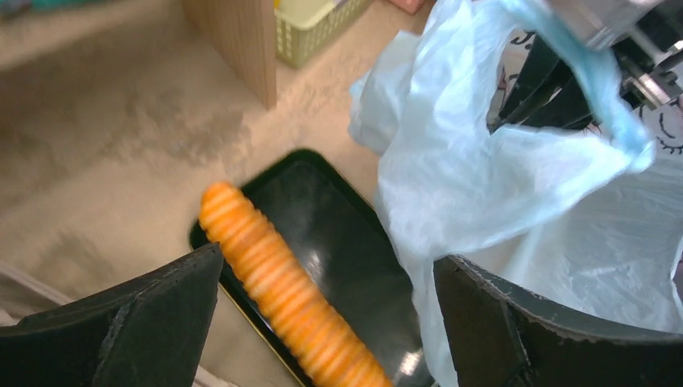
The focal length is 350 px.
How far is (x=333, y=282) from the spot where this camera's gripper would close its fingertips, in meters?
0.256

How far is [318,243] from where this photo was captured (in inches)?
16.03

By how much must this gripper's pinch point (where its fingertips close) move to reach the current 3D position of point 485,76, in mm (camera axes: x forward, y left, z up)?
(21, -76, 83)

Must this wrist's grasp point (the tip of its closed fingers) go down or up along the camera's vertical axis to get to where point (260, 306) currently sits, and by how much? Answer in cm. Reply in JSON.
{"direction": "down", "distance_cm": 8.7}

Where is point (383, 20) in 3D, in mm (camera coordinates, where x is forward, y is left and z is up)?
(551, -59, 281)

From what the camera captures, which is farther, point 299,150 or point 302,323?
point 299,150

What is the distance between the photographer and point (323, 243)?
1.339 ft

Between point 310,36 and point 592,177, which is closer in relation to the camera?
point 592,177

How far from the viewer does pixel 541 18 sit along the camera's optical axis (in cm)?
17.1

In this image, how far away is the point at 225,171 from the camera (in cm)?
41.9

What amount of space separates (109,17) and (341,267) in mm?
306

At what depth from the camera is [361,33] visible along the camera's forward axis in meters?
0.533

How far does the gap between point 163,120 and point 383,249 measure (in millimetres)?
316

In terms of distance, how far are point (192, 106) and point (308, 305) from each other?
11.51 inches

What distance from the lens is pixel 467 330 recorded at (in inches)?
4.32

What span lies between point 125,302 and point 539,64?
237mm

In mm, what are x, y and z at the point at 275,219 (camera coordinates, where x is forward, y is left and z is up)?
(408, 84, -27)

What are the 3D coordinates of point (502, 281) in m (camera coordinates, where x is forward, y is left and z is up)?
(0.104, -0.047, -0.026)

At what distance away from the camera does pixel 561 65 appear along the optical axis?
0.641 ft

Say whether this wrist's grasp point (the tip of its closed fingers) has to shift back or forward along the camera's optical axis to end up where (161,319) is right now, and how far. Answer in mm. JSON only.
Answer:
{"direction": "back", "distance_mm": 51}

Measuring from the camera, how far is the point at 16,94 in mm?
410

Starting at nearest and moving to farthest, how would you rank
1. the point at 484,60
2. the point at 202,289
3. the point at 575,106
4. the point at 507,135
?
the point at 202,289, the point at 507,135, the point at 484,60, the point at 575,106

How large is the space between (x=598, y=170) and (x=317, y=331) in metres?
0.282

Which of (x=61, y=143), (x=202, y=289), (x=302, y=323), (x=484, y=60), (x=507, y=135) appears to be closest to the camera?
(x=202, y=289)

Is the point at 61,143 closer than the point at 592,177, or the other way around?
the point at 592,177

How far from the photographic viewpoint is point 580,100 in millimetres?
197

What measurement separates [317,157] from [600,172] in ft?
1.105
